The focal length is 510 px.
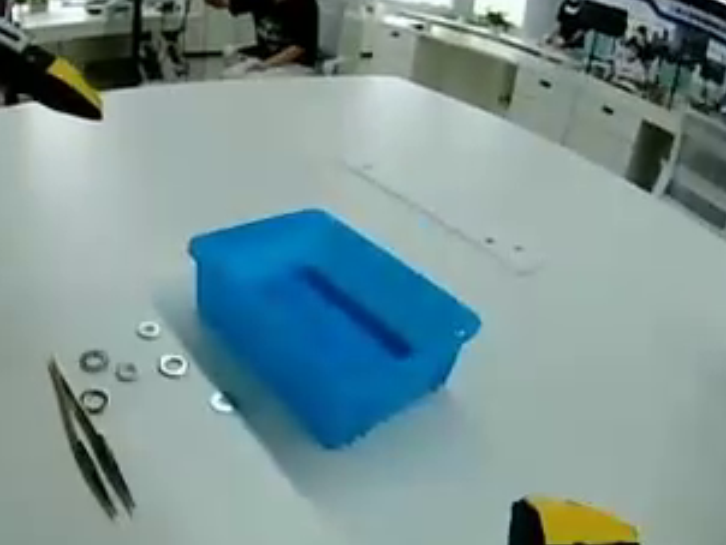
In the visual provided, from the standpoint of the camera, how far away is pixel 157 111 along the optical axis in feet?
2.402

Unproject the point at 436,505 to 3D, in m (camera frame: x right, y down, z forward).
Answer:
(0.046, 0.125, 0.256)

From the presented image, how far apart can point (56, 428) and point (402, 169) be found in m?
0.544

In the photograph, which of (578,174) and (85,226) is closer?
(85,226)

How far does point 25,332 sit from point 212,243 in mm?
146

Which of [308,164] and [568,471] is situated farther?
[308,164]

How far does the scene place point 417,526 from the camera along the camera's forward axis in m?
0.242

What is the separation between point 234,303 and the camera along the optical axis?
0.999 ft

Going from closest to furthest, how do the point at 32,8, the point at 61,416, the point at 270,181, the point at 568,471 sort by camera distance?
the point at 61,416, the point at 568,471, the point at 270,181, the point at 32,8

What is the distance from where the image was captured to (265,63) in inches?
89.41

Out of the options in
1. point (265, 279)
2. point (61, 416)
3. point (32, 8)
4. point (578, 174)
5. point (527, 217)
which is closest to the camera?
point (61, 416)

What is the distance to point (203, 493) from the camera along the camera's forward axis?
9.05 inches

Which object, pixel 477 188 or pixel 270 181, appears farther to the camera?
pixel 477 188

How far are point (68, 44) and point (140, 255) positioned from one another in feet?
8.498

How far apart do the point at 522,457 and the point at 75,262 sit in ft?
1.190

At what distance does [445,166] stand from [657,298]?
352 mm

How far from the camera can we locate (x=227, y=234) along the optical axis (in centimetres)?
34.6

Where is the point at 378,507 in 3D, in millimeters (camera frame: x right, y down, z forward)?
(13, 122, 248)

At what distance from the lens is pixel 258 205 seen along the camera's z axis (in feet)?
1.667

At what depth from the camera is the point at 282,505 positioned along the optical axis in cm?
23.6

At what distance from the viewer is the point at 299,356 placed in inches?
10.59

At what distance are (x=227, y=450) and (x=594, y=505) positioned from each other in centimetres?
22.9

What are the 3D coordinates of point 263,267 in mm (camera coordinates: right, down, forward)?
(-76, -4, 384)
